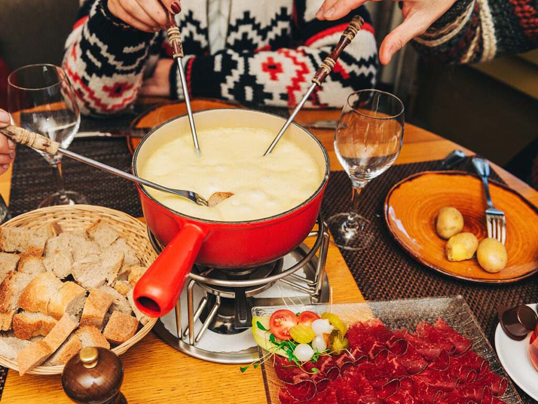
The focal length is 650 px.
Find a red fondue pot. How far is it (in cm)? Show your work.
Location: (215, 232)
Opposite edges: (135, 302), (305, 129)
Span in pixels = sqrt((305 - 135)^2 + (302 - 129)^2) = 243 px
Actual span ≈ 23.9 cm
Distance from the camera = focal length * actual span / span in pixels = 650 * 23.9 / 243 = 63.9 cm
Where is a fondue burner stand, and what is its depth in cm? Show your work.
Location: (235, 298)
Opposite edges: (164, 340), (326, 258)
Span in pixels = sqrt((326 - 164)^2 + (340 - 258)^2) = 182 px
Actual span ≈ 20.7 cm
Distance from the camera = focal length * actual span / span in pixels = 650 * 20.7 / 182 = 73.9 cm
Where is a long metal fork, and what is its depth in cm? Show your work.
Location: (490, 211)
Opposite edges: (478, 157), (501, 242)
Span in pixels = sqrt((501 - 478)^2 + (242 - 157)^2) = 88 px
Actual span ≈ 12.1 cm
Distance from the camera = focal length * actual span / span in pixels = 650 * 12.1 / 88 = 89.4 cm
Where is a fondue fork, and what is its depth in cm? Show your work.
Location: (178, 60)
Opposite edges: (163, 5), (198, 155)
Span in pixels = sqrt((198 - 163)^2 + (155 - 5)^2) = 154 px
Actual span ≈ 17.6 cm
Distance from the camera = focal length * actual span / span in pixels = 650 * 17.6 / 154 = 74.3 cm
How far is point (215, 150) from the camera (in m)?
0.793
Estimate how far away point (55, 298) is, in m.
0.697
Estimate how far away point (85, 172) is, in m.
0.996
